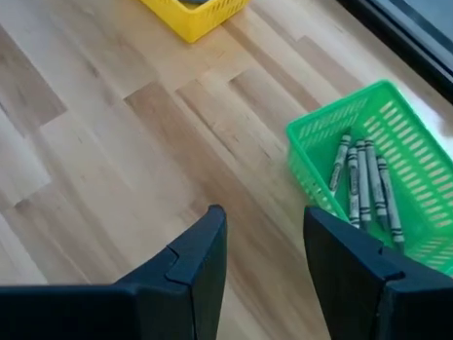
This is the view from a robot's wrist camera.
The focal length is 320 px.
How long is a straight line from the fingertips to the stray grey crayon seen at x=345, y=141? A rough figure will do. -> 21 cm.
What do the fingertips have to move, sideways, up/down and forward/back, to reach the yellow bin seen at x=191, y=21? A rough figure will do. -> Left: 5 cm, then up: 8 cm, then forward: 21 cm.
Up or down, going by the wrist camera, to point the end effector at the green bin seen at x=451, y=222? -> Down.
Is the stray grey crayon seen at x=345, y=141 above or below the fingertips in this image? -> Above.
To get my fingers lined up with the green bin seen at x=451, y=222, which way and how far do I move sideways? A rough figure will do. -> Right: 17 cm.
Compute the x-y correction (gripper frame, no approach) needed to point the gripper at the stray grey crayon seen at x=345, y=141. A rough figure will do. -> Right: 9 cm, then down: 3 cm.
